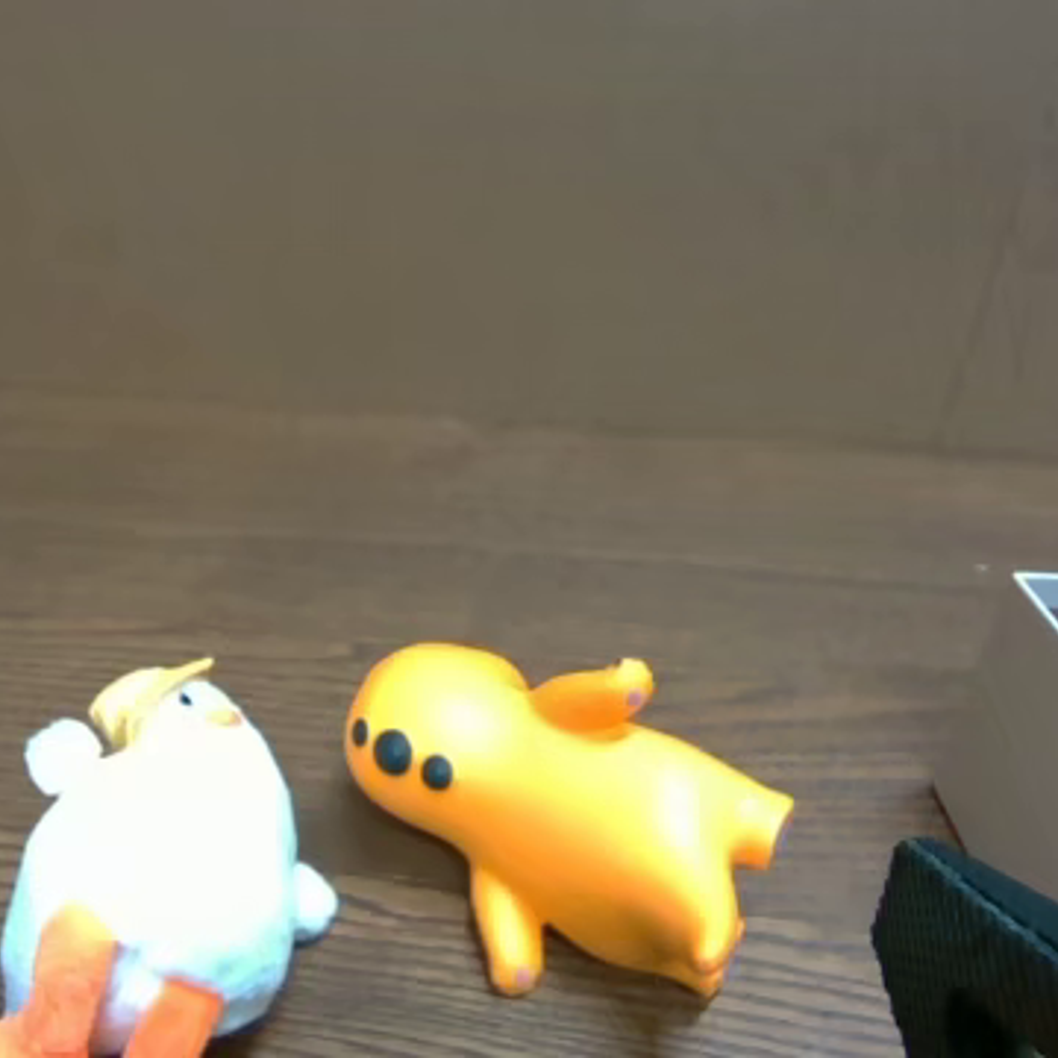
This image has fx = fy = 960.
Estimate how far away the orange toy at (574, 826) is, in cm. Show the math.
Actual span: about 11.2 cm
Opposite edges: (391, 812), (777, 843)
Span in pixels = sqrt((777 - 391)^2 + (843 - 812)^2) = 387 px
Depth = focal length * actual span / span in pixels = 960 * 11.2 / 387 = 27.8 cm
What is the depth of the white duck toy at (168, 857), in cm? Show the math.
Actual span: about 8.0 cm
Opposite edges: (4, 932), (288, 804)
Span in pixels = sqrt((288 - 4)^2 + (932 - 804)^2) = 312 px
Depth = focal length * actual span / span in pixels = 960 * 8.0 / 312 = 24.6 cm
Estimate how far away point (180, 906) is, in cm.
22.7
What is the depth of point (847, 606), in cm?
44.6
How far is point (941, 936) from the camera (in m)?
0.084
